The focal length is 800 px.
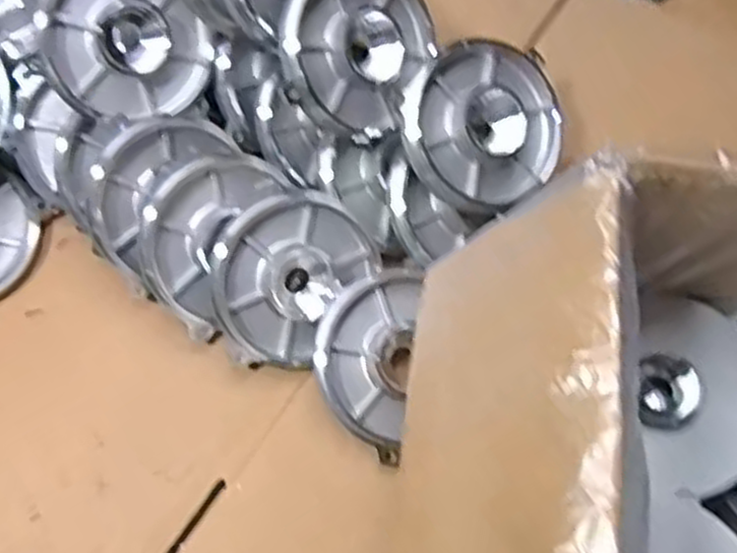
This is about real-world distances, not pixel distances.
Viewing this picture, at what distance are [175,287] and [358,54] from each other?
0.632ft

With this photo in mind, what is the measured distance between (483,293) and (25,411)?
31.0cm

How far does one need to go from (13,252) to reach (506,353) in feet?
1.168

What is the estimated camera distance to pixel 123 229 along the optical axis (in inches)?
20.19

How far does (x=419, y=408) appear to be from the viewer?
1.343 feet

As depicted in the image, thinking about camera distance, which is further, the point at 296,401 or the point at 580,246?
the point at 296,401

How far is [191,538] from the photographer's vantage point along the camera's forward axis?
480 millimetres

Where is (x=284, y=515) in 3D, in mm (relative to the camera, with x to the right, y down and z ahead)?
(-52, 148, 486)

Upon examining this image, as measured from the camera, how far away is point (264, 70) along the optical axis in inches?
21.65

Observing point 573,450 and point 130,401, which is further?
point 130,401

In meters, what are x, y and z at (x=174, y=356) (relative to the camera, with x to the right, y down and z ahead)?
(-0.131, 0.054, 0.527)

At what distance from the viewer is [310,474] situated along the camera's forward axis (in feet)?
1.626

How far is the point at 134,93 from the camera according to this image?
0.516 meters

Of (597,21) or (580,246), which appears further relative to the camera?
(597,21)

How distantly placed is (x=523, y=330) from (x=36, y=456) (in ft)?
1.063

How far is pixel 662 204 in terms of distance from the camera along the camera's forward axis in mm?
374

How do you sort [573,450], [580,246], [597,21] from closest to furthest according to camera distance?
[573,450], [580,246], [597,21]

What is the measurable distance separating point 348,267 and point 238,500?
16.6 centimetres

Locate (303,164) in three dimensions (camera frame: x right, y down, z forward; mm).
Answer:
(-46, -78, 560)

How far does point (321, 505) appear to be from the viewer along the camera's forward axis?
48.7cm

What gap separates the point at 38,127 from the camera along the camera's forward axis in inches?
21.08

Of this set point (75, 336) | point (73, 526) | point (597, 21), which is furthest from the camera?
point (597, 21)

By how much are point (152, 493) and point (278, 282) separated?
0.516 feet
